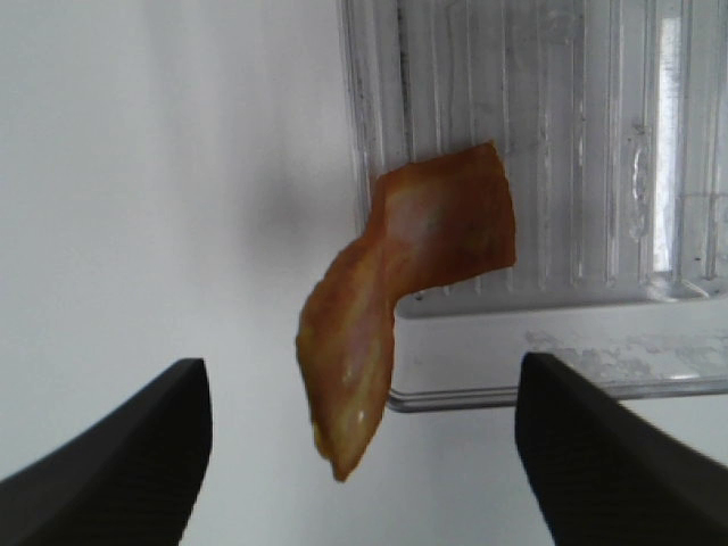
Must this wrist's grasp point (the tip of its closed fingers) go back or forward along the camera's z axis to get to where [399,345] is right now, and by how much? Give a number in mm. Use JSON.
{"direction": "forward", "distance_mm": 82}

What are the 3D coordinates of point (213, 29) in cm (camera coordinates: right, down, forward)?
(-4.7, -7.0, 18.0)

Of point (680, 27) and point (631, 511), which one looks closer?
point (631, 511)

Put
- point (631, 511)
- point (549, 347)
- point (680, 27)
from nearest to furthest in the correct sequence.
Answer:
point (631, 511), point (680, 27), point (549, 347)

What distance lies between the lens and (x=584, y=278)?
0.645 ft

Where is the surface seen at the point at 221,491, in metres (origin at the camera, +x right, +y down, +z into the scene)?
(-0.054, 0.094, 0.217)

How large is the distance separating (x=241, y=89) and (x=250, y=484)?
0.478 ft

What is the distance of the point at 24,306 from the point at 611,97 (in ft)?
0.699

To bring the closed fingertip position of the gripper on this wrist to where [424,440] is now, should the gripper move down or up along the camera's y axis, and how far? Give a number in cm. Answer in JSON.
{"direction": "down", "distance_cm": 4.1}

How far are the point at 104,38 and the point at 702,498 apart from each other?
194 millimetres

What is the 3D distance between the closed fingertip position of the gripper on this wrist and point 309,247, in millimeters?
83

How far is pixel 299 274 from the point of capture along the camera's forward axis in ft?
0.649

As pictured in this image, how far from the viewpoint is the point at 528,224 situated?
0.193 m

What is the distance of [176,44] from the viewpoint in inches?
7.15

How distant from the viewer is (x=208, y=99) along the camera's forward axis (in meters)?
0.185

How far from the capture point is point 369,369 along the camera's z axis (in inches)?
4.93

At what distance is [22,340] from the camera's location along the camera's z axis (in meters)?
0.204

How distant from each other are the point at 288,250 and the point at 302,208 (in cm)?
1.6

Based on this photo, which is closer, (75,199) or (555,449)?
(555,449)

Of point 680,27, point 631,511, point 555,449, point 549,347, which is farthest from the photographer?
point 549,347

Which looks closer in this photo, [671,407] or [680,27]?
[680,27]

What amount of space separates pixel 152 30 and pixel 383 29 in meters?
0.074

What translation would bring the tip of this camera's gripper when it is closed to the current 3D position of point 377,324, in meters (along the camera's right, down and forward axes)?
(0.004, -0.014, 0.012)

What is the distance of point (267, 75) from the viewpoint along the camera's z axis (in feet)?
0.601

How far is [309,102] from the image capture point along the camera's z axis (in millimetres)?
185

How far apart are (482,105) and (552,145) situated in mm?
27

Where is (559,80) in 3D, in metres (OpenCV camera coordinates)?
(0.064, -0.054, 0.183)
